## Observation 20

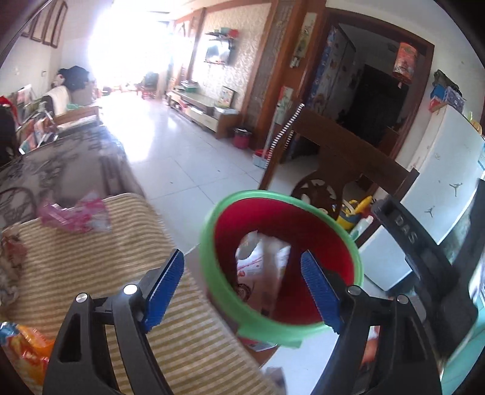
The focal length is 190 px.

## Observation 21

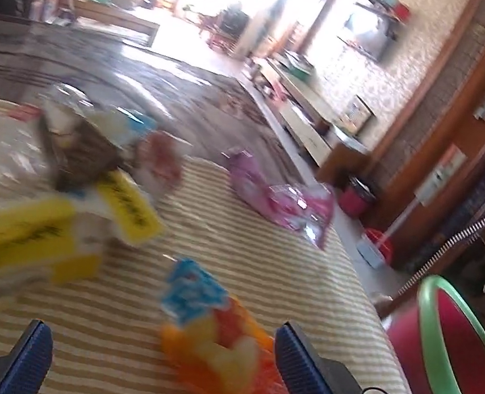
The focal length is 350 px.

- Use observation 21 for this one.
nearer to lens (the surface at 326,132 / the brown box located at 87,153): The brown box located at 87,153.
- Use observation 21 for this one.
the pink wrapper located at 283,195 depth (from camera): 0.41 m.
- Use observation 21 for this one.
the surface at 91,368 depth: 0.18 m.
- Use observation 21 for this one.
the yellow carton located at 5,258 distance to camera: 0.16 m.
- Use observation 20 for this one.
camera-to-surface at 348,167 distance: 0.43 m.
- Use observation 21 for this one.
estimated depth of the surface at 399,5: 2.62 m.
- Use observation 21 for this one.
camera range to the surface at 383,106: 2.80 m.
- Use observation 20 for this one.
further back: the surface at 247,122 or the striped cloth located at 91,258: The surface at 247,122.
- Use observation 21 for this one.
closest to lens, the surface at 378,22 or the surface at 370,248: The surface at 370,248.
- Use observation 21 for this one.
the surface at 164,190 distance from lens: 0.32 m.
